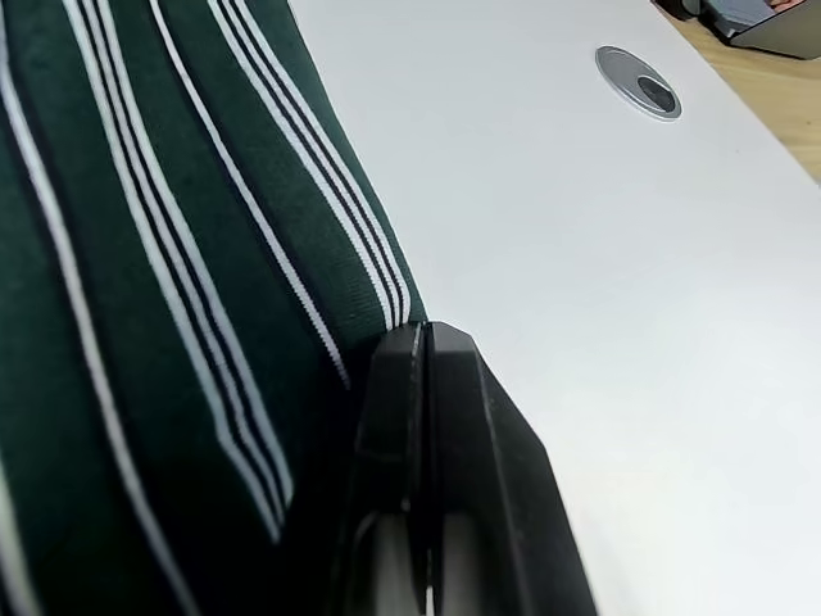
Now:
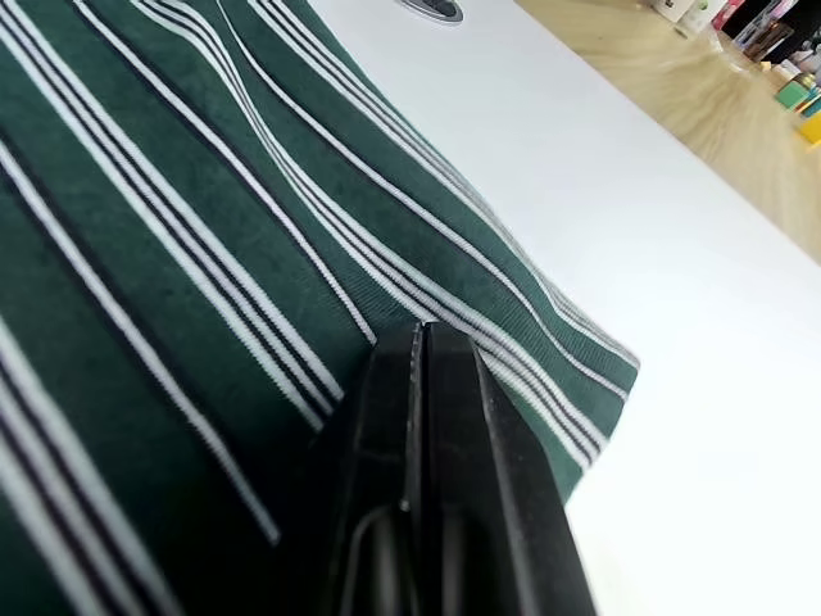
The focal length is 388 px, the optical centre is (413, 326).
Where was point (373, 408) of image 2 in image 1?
on the gripper
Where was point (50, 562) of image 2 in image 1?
out of view
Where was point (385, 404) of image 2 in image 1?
on the gripper
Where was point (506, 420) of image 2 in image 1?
on the gripper
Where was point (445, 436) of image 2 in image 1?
on the gripper
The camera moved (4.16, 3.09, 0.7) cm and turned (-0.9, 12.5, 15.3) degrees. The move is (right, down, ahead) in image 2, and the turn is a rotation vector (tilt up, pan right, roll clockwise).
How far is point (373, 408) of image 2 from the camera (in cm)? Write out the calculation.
Match in image 1: it moves with the camera, so can't triangulate
Estimated depth ≈ 6.5 cm
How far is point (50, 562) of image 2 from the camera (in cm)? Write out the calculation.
Match in image 1: out of view, so can't triangulate
Estimated depth ≈ 6.7 cm
